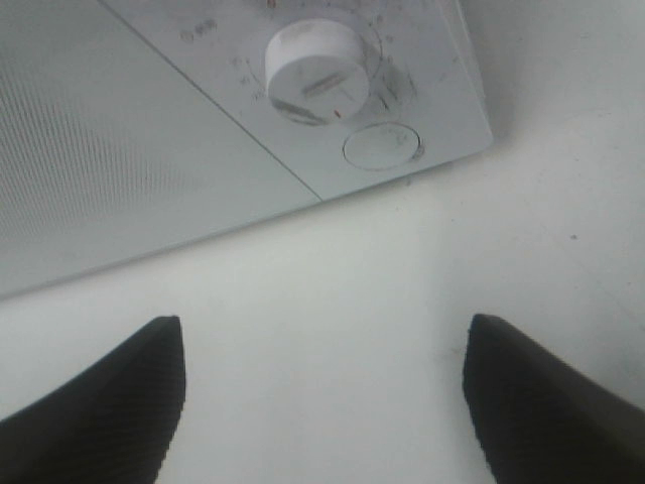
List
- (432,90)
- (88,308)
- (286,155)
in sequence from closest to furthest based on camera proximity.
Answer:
(432,90)
(286,155)
(88,308)

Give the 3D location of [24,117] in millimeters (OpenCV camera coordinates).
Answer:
(-122, -43, 209)

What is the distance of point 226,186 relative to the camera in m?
0.260

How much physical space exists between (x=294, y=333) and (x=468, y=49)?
0.161 m

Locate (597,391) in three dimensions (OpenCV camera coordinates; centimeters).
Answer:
(4.6, 2.8, 8.4)

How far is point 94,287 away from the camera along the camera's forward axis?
35.6 cm

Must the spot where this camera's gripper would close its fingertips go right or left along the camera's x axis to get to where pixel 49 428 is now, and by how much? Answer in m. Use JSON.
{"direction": "left", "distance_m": 0.039}

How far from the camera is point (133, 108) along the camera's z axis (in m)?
0.207

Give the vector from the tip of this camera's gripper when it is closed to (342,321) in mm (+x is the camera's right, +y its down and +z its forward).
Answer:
(10, 19, 135)

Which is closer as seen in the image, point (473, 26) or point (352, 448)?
point (352, 448)

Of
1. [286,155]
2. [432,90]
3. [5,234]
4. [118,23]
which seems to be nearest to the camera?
[118,23]

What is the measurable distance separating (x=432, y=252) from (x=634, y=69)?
13.0cm

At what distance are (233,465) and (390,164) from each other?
0.541ft

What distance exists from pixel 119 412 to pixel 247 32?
134mm

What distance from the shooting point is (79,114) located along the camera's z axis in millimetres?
209

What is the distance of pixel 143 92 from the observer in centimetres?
20.0

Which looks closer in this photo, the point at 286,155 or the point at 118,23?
the point at 118,23

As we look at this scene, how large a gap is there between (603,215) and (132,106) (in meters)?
0.204

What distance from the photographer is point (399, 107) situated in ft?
0.700

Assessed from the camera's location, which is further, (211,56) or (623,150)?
(623,150)

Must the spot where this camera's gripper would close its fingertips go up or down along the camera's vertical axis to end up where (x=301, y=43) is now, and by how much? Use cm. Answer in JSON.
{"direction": "up", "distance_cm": 9.1}

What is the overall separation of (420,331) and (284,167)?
10.1cm

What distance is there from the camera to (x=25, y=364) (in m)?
0.349

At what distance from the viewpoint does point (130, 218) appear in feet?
0.925

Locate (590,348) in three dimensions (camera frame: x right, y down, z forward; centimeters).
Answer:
(10.5, 4.9, 19.9)

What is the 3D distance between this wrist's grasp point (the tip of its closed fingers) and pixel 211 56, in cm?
11.9

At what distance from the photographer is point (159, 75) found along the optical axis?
0.192 meters
